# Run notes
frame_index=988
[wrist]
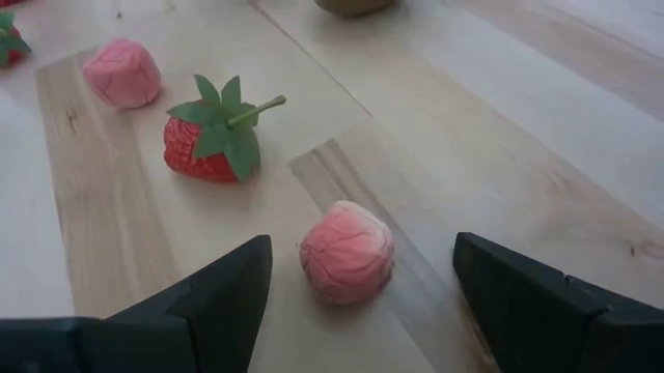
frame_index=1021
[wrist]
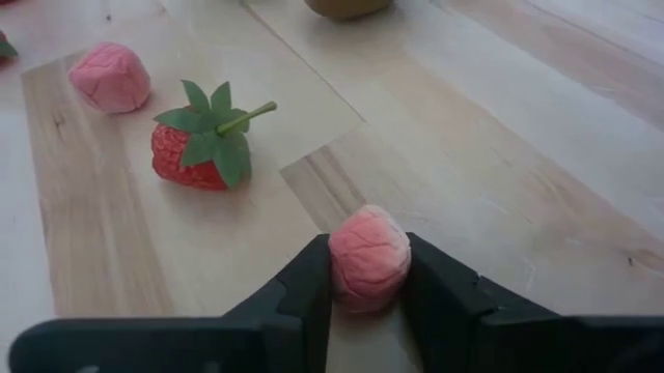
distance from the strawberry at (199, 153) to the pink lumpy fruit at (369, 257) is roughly 0.068 m
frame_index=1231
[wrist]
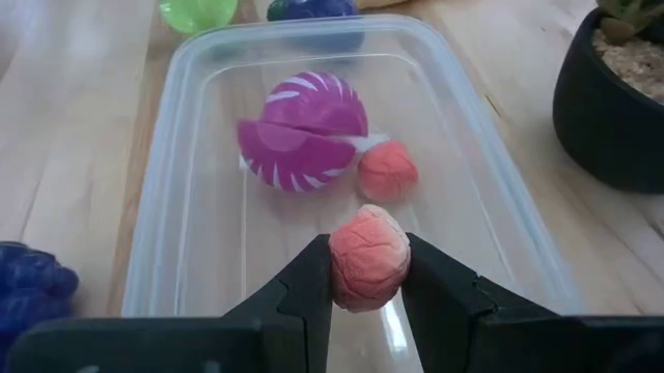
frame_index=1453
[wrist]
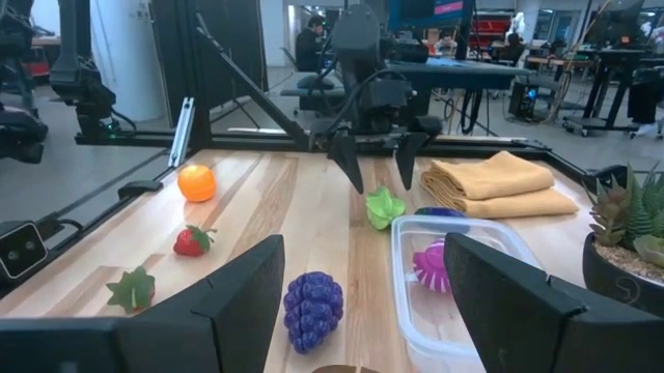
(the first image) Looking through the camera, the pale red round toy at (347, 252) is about 0.096 m away.
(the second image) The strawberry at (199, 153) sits 0.115 m from the camera.
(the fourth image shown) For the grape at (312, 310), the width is 0.045 m.
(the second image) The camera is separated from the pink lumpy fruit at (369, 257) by 0.088 m.
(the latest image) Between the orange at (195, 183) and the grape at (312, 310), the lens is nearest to the grape.
